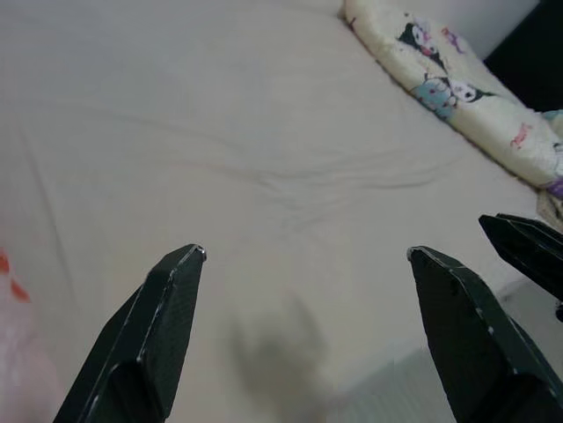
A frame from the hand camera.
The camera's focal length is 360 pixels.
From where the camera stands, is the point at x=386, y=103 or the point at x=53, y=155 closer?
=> the point at x=53, y=155
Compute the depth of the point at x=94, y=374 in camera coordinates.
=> 6.3 centimeters
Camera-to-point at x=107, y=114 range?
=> 50.9 centimeters
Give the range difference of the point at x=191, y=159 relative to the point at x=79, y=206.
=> 11.6 centimeters
